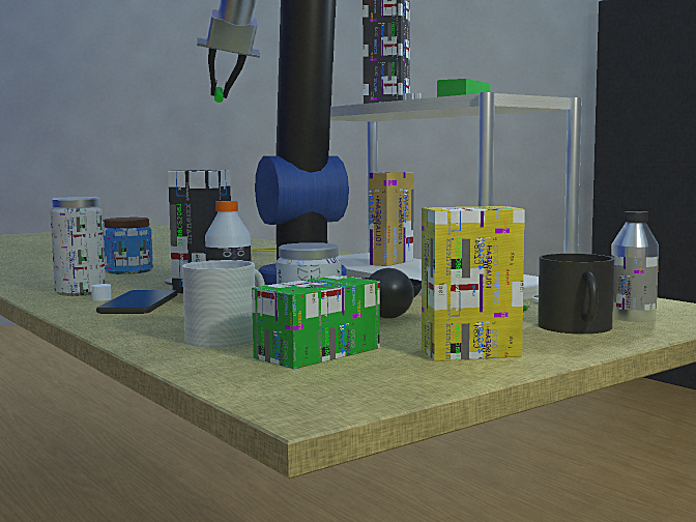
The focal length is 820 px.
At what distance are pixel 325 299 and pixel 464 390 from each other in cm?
18.5

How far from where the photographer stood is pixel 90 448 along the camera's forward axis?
237.2 centimetres

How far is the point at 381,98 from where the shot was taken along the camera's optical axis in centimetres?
143.6

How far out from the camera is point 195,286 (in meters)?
0.927

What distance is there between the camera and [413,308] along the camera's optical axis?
1156 millimetres

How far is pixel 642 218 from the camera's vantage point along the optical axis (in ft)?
3.408

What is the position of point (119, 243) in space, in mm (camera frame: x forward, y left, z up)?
(1511, 414, 31)

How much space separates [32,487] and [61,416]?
0.584 m

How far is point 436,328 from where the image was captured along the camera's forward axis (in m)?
0.848

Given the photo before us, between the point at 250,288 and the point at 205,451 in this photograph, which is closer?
the point at 250,288

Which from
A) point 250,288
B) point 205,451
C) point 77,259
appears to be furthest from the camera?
point 205,451

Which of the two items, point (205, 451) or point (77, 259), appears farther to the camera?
point (205, 451)

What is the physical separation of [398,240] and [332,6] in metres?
0.444

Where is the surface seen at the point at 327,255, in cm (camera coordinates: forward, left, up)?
(106.9, 2.6, 0.7)

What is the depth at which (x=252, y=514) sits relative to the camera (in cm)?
191.9

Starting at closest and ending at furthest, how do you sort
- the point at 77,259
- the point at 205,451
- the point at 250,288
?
1. the point at 250,288
2. the point at 77,259
3. the point at 205,451

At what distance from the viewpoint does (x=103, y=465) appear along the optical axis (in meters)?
2.243

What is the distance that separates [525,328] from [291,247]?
32.0cm

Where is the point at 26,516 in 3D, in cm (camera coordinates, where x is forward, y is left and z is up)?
(193.5, 74.4, -59.1)

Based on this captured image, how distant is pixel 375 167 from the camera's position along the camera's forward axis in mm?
1654

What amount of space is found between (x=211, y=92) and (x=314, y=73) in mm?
484

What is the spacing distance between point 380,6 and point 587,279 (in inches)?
27.41
